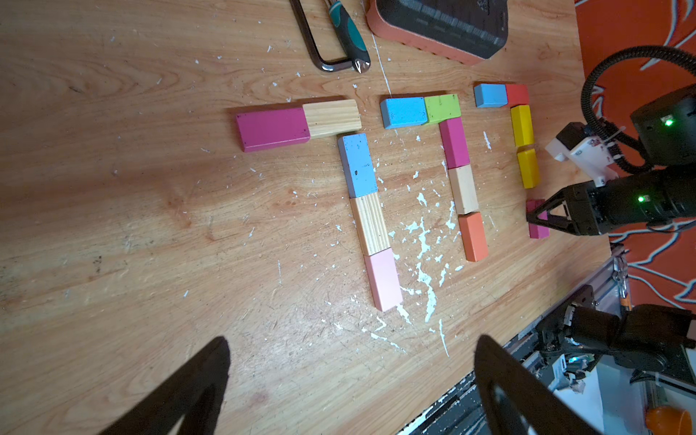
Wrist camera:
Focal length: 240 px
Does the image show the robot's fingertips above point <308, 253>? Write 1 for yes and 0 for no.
0

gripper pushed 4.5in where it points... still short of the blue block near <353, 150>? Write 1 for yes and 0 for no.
1

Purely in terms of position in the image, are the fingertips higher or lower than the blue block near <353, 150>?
lower

